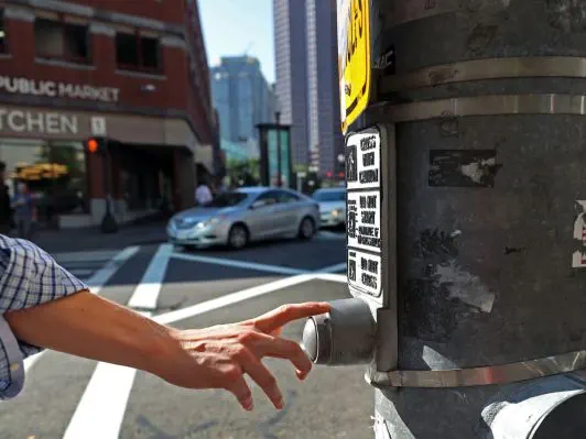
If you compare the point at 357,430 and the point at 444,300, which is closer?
the point at 444,300

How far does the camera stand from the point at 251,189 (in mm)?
14674

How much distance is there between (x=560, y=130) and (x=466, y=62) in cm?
26

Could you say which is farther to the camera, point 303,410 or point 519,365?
point 303,410

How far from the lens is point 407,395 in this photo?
4.24 feet

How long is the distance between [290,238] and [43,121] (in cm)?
1264

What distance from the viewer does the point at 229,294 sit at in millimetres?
7991

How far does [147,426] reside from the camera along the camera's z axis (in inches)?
148

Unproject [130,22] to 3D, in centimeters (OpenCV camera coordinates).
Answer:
(-703, -855, 2350)

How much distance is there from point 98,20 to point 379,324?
24524 millimetres

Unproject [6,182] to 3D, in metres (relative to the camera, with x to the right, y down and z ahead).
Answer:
(-11.22, -1.46, 21.38)

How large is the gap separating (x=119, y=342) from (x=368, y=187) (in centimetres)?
68

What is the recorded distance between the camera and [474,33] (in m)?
1.16

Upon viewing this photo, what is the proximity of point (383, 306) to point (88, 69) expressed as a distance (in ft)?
77.8

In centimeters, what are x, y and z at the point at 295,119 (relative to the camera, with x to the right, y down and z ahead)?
(32, -1076, 5753)

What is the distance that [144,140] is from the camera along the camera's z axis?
78.0ft

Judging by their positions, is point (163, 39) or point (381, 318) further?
point (163, 39)

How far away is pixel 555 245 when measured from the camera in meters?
1.18

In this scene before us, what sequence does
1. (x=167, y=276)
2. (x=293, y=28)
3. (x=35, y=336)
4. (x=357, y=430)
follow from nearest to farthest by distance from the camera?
(x=35, y=336) → (x=357, y=430) → (x=167, y=276) → (x=293, y=28)

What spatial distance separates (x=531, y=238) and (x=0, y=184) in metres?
23.1

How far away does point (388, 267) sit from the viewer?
4.20 feet

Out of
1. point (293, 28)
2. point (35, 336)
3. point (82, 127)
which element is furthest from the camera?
point (293, 28)

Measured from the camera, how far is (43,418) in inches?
157
